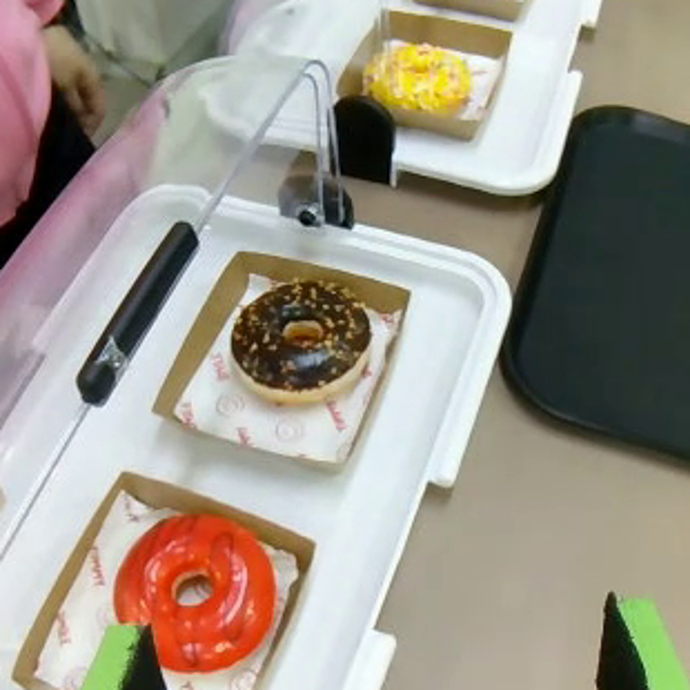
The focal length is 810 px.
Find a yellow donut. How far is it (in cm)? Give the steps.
Location: (424, 76)
Edge pixels: (366, 71), (470, 84)
Span in pixels = sqrt((470 - 366)**2 + (84 - 71)**2) = 105 px
Actual span ~ 9.2 cm
Distance = focal length * actual span / span in pixels = 810 * 9.2 / 105 = 71.0 cm
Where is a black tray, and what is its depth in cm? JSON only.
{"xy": [682, 297], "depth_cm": 57.1}
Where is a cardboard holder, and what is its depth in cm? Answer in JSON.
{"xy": [163, 497], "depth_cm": 47.7}
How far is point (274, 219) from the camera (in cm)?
60.1
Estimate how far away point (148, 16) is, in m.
1.583
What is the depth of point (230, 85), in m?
0.445
